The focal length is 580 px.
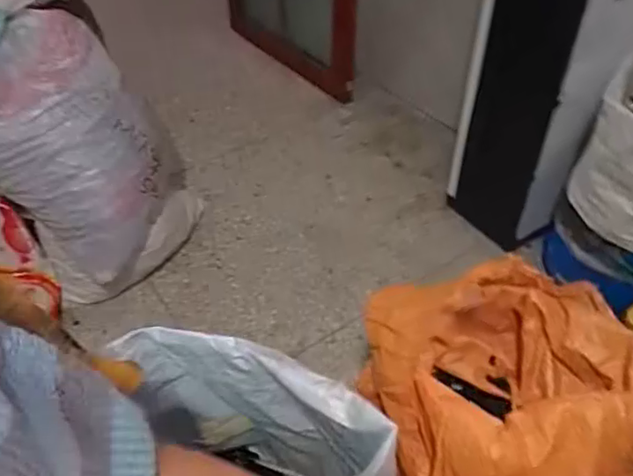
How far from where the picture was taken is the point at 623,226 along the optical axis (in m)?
1.065

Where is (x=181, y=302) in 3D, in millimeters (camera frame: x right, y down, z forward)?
(-329, 156, 1397)

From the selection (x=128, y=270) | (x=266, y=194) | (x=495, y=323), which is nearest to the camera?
(x=495, y=323)

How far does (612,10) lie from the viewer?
3.559 feet

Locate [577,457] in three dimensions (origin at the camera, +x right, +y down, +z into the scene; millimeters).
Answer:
(271, 228, 647)

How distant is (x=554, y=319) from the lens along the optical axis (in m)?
0.802

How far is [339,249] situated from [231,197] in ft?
1.146

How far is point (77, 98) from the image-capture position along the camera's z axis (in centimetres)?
108.2

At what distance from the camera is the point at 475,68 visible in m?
1.361

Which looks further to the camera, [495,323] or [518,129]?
[518,129]

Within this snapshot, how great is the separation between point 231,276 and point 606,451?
37.52 inches

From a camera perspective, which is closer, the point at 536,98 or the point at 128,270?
the point at 128,270

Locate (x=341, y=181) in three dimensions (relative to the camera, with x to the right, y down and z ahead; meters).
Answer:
(0.069, -0.166, 1.668)

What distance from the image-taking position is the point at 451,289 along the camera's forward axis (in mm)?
742

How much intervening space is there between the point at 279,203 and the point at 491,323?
32.55 inches

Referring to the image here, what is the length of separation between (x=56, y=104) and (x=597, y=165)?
1029mm

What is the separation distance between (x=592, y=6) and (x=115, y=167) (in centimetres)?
95.1

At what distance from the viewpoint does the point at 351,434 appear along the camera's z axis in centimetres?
62.8

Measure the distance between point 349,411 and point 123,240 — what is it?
0.758m

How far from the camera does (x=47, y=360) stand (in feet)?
0.938

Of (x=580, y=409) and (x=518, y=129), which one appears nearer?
(x=580, y=409)

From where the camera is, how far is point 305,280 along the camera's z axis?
4.681ft

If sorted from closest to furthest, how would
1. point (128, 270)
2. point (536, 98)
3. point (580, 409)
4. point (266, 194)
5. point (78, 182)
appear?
point (580, 409) < point (78, 182) < point (128, 270) < point (266, 194) < point (536, 98)
